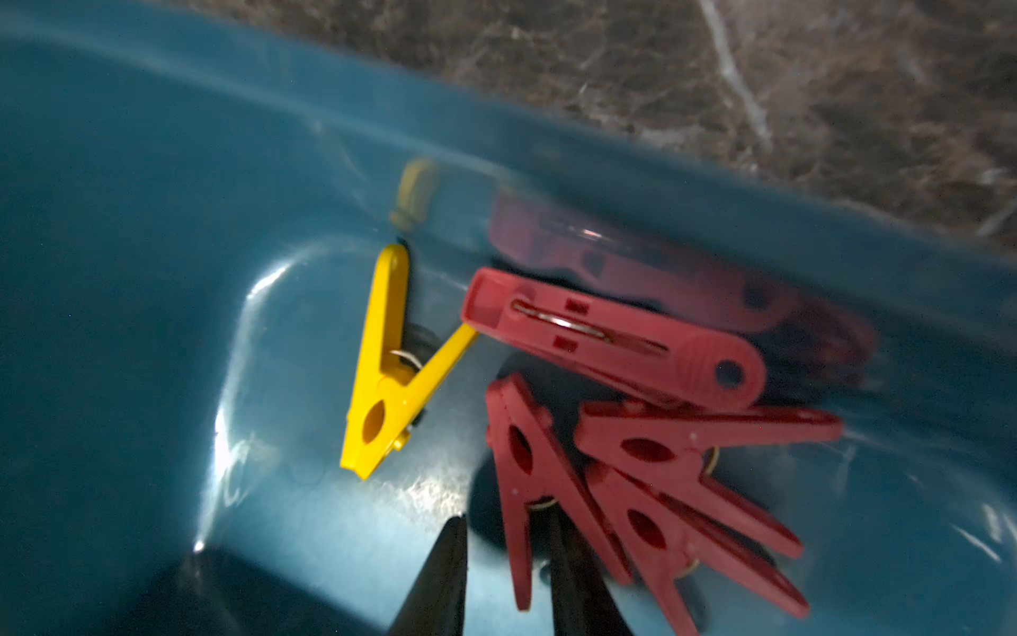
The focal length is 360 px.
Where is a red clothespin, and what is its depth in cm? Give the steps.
Location: (672, 363)
Edges: (464, 304), (762, 389)
Span in pixels = sqrt((762 - 464)^2 + (389 - 304)^2) = 310 px
True span ≈ 5.7 cm
Distance = focal length * true span / span in pixels = 360 * 5.7 / 310 = 6.6 cm
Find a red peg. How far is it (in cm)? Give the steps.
Location: (669, 537)
Edges: (656, 598), (711, 522)
Span in pixels = sqrt((711 - 656)^2 + (598 - 522)^2) = 94 px
True span ≈ 2.2 cm
Distance = focal length * true span / span in pixels = 360 * 2.2 / 94 = 8.4 cm
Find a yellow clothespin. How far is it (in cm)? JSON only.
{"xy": [393, 391], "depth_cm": 8.9}
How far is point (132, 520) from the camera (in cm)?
9.9
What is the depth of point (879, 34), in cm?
8.0
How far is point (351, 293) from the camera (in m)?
0.100
